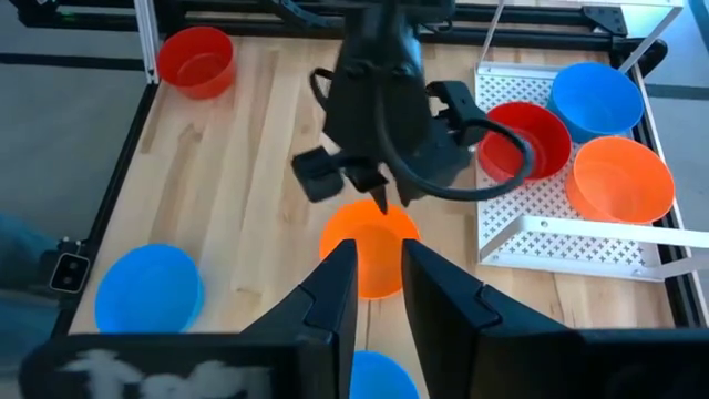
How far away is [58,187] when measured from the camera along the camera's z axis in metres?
1.418

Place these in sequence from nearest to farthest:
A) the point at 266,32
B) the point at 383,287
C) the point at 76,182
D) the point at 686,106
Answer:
the point at 383,287 < the point at 266,32 < the point at 76,182 < the point at 686,106

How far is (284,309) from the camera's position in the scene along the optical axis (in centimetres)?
6.6

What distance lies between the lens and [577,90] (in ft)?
1.751

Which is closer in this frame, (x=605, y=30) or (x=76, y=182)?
(x=605, y=30)

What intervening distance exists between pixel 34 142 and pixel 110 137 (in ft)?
1.062

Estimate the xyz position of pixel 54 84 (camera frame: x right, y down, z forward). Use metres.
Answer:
(-1.359, -0.515, 1.632)

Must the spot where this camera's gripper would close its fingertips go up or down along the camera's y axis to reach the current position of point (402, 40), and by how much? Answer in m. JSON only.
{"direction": "up", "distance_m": 0.108}

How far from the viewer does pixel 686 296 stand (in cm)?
41.7

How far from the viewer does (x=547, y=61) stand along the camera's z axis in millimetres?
575

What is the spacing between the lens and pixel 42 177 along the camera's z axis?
1.438m

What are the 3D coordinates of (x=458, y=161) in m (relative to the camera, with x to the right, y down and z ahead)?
(0.081, -0.028, 0.278)

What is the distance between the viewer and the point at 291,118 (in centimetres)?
54.8

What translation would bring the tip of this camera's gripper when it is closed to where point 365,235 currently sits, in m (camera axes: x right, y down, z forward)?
(0.006, 0.030, 0.356)

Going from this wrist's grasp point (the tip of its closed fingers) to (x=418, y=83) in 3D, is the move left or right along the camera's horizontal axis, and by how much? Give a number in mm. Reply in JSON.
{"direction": "right", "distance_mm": 26}

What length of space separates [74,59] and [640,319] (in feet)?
7.330

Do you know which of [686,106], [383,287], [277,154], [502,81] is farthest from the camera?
[686,106]

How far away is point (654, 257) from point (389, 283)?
332 mm

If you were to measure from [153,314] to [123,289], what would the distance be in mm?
46

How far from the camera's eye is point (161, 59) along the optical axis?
21.33 inches

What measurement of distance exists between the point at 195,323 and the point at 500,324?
451 millimetres

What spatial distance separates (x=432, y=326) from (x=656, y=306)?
0.498m

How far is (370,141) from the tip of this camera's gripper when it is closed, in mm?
130

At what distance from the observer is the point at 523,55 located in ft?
1.908

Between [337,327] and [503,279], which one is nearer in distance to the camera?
[337,327]

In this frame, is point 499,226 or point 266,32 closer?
point 499,226

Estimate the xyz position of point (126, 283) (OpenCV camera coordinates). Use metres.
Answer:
(-0.273, 0.104, 0.434)
